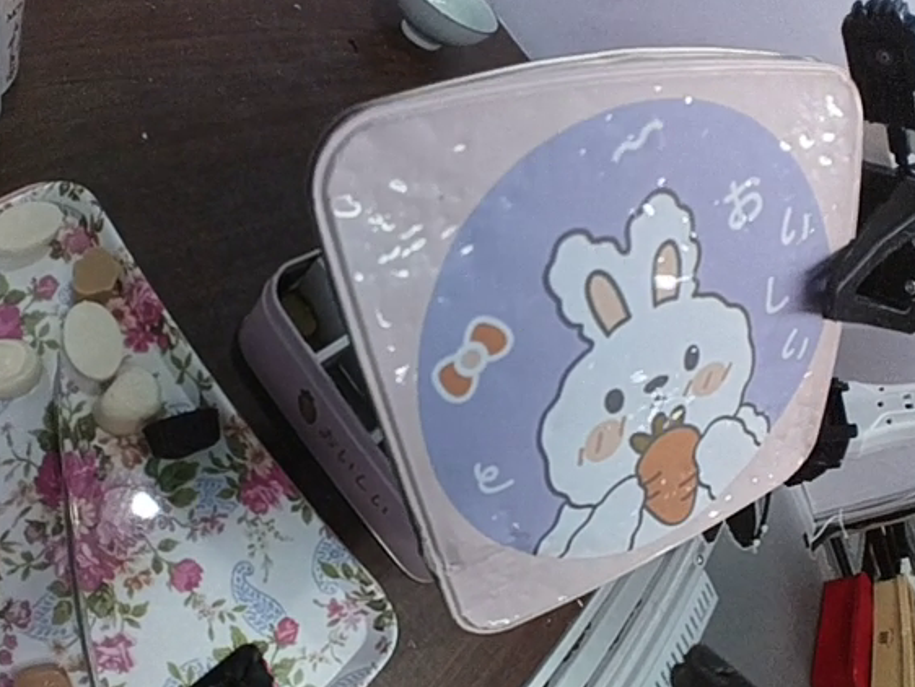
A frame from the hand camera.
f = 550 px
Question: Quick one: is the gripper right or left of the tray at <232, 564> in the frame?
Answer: Right

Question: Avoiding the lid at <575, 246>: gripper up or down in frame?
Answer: Down

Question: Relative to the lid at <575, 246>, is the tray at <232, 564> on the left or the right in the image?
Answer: Left

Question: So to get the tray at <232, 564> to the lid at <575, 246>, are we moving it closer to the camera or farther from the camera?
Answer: Closer

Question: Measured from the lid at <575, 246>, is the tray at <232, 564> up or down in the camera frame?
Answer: Down

